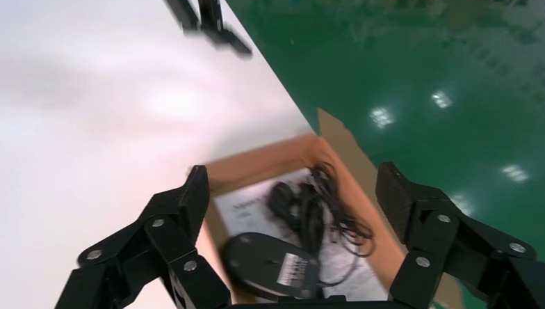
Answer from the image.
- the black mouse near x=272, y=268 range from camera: 29.3 centimeters.
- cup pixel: No cup in this image.
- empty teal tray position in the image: Not in the image.
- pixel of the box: x=254, y=164
